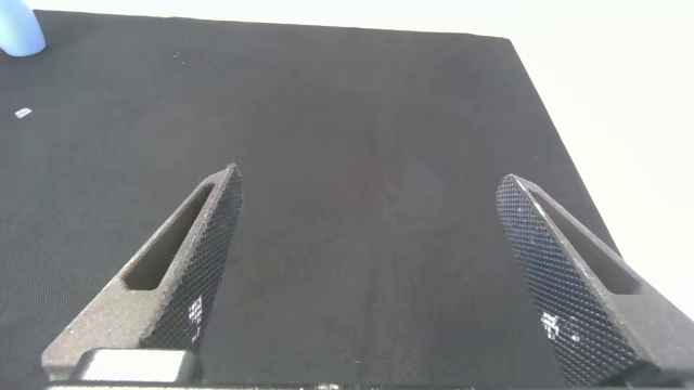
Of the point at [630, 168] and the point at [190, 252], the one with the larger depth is the point at [630, 168].
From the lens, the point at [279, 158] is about 39.8 centimetres away.
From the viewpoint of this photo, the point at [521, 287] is 29.9 centimetres away.
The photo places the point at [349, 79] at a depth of 51.3 centimetres.
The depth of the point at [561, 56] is 58.1 centimetres.
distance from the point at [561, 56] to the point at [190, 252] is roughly 68.3 centimetres
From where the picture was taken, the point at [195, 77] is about 51.0 centimetres away.
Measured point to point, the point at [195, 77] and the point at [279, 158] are 22.5 centimetres apart.
